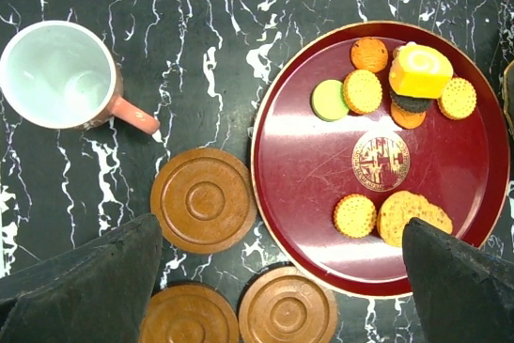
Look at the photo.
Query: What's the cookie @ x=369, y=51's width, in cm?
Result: Around 4.2 cm across.
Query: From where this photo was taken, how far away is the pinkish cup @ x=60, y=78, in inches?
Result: It's roughly 14.6 in from the lens.
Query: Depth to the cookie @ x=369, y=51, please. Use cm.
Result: Close to 44.9 cm.
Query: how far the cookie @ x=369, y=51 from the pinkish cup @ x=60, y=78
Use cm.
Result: They're about 31.4 cm apart.
